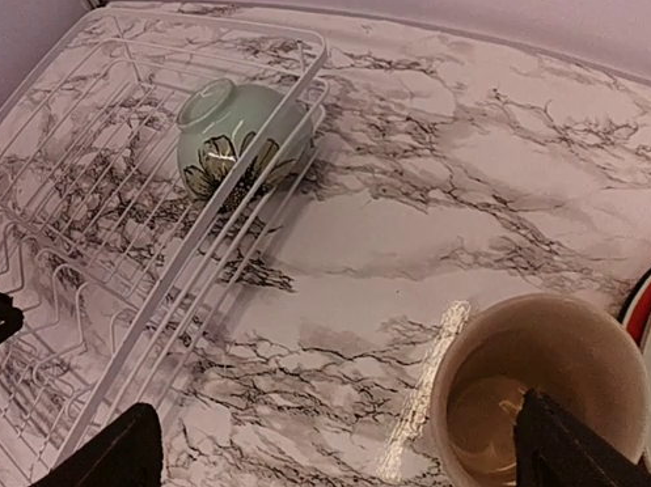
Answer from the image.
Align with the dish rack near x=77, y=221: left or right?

left

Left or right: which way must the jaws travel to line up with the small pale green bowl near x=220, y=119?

left

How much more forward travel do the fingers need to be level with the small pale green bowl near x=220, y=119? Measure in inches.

~9.7in

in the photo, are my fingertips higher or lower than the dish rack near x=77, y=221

lower

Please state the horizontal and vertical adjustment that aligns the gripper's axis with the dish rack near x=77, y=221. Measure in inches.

left: 10.3in, then down: 4.5in

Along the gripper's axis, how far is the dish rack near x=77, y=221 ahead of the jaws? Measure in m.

~0.306m

